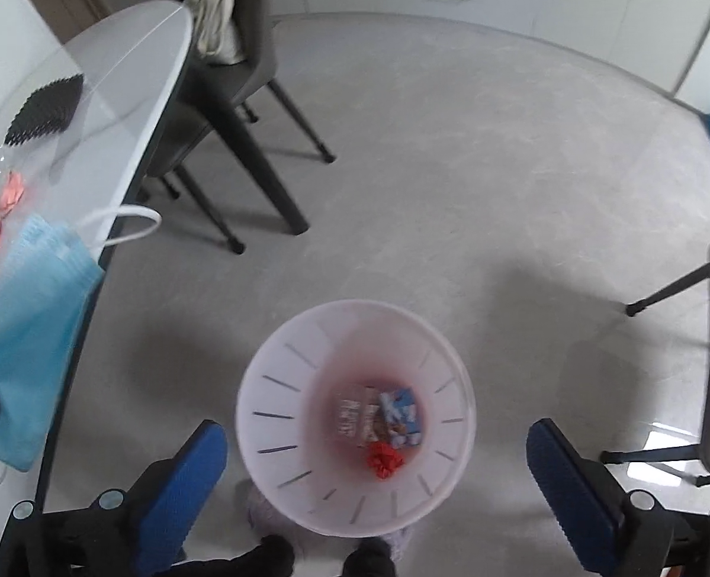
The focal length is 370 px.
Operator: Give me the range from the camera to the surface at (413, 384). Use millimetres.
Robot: 547 millimetres
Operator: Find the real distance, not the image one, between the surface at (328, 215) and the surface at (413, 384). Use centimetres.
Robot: 68.1 centimetres
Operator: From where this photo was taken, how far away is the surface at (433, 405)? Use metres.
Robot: 0.502 metres
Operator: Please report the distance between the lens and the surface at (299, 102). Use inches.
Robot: 52.5 inches
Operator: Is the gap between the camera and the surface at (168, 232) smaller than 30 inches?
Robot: no
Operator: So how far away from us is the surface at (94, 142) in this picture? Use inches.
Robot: 10.3 inches
